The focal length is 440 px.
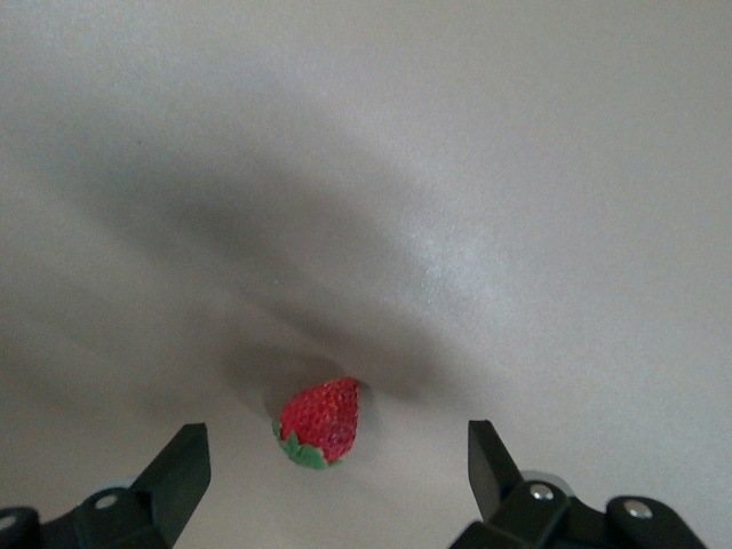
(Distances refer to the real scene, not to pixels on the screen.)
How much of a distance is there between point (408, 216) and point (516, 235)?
44 mm

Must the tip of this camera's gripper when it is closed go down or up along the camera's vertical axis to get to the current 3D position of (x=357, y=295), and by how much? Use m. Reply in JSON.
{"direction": "up", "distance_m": 0.052}

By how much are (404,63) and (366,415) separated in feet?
0.46

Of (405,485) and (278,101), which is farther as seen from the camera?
(405,485)

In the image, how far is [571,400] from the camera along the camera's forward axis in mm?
187

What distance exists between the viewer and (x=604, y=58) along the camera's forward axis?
17.2 cm

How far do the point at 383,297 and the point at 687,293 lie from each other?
5.04 inches

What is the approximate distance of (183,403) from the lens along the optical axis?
0.18 meters

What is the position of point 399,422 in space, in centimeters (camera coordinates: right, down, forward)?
(1.3, 6.1, 18.5)

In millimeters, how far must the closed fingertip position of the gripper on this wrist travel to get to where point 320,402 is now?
15

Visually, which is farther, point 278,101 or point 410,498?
point 410,498

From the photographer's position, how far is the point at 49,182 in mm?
166

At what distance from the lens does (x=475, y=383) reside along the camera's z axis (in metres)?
0.18

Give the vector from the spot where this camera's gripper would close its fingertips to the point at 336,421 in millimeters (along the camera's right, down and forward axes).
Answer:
(-1, -6, -1)

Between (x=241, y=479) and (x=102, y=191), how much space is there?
0.422 ft

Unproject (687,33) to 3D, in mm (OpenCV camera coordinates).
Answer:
(125, -95, 172)

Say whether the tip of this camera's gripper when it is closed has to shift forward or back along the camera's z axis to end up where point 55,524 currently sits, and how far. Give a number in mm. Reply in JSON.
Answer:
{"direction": "back", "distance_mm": 58}

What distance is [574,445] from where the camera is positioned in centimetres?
18.9

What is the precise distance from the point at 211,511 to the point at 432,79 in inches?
7.81

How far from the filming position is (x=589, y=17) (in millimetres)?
170

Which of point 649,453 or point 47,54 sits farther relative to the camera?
point 649,453

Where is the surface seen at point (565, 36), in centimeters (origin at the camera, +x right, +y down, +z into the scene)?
(7.6, -9.3, 17.0)

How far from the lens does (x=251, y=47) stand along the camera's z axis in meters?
0.16

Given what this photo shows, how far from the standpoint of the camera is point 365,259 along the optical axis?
176 millimetres

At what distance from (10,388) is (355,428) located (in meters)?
0.14
